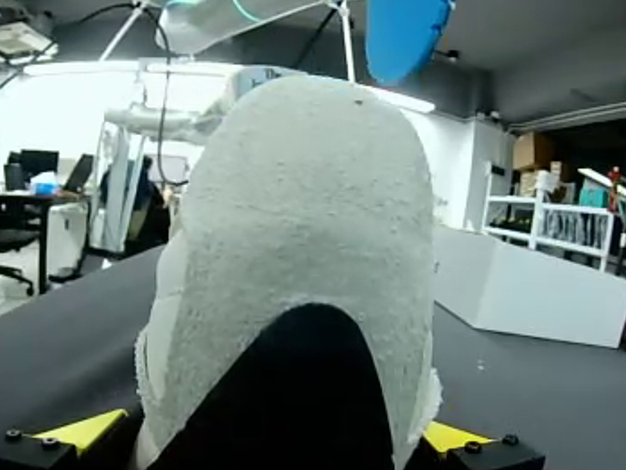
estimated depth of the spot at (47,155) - 161 in.
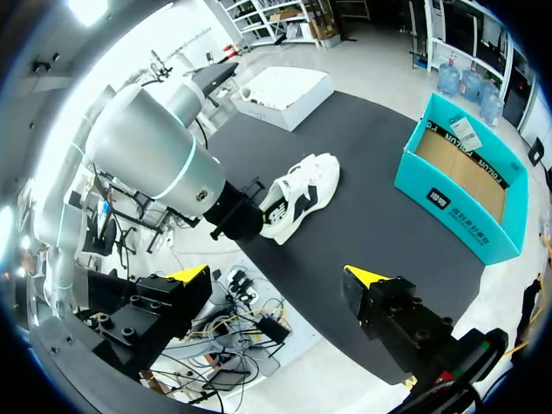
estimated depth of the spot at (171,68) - 42 in.
